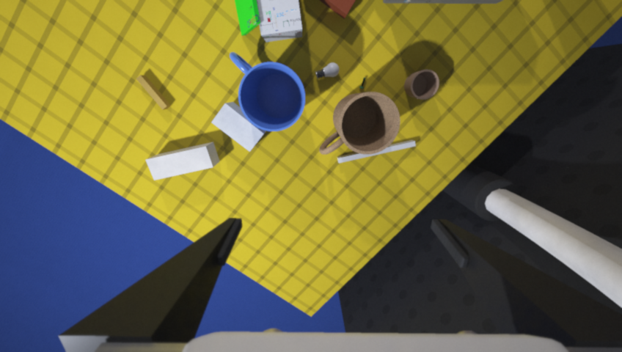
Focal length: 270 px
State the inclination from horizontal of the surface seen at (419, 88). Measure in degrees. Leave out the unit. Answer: 1
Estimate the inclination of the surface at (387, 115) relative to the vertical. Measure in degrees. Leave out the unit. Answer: 2
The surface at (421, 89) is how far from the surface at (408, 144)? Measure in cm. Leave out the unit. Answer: 10.0
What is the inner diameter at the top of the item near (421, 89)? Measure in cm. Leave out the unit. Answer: 4.1
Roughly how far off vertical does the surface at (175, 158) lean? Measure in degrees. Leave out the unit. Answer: 90
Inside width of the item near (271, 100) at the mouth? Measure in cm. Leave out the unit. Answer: 8.7
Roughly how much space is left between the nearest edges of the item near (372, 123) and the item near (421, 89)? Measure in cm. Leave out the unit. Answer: 5.3
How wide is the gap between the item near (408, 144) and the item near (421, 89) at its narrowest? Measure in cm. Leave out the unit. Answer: 7.6
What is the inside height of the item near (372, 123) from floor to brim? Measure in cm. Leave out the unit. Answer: 10.0
